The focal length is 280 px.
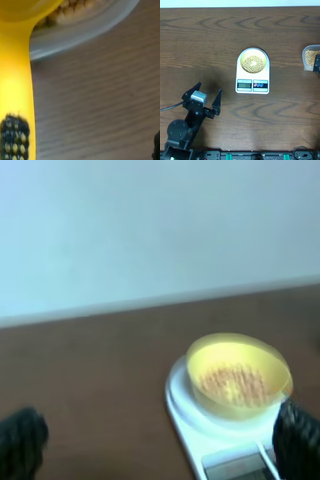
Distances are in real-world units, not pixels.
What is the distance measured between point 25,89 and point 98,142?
0.122m

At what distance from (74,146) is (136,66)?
0.081 metres

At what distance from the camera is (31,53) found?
149mm

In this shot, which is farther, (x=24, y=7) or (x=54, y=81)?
(x=54, y=81)

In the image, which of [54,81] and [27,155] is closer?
[27,155]

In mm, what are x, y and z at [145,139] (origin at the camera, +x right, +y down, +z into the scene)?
(51, 49, 252)

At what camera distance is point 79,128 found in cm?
23.6

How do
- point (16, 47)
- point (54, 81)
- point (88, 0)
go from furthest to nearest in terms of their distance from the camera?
point (54, 81) > point (88, 0) > point (16, 47)

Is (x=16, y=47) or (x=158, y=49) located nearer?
(x=16, y=47)

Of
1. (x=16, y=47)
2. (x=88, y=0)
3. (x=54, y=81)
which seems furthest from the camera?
(x=54, y=81)

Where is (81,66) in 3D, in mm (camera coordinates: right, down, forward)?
(0, -11, 225)

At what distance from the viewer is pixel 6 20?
0.439 ft

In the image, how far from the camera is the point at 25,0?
14.1cm

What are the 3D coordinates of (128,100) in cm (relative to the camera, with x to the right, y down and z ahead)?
(3.7, 1.7, 24.0)

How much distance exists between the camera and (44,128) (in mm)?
229

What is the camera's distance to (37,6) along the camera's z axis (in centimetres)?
14.0

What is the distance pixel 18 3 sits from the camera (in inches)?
5.49

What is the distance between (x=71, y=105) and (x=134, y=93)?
50mm

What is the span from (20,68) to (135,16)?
0.122 meters

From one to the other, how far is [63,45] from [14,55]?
0.097ft

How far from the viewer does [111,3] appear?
15.3cm

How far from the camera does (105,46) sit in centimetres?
22.6

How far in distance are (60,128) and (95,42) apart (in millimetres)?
74
